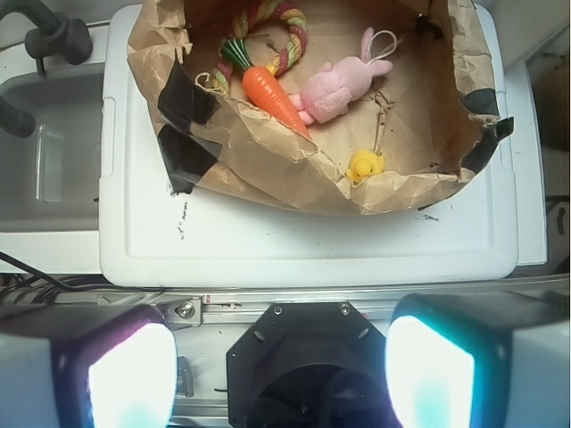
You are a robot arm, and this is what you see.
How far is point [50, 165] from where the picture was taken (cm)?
30.5 centimeters
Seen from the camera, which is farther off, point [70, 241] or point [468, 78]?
Point [70, 241]
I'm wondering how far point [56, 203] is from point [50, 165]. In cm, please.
4.4 centimeters
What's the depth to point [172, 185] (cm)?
28.9 centimeters
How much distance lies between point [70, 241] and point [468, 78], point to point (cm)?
38.0 centimeters
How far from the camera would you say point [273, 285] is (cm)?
28.1 centimeters
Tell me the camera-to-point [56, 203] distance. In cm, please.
30.2 centimeters
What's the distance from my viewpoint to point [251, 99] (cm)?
27.1 centimeters
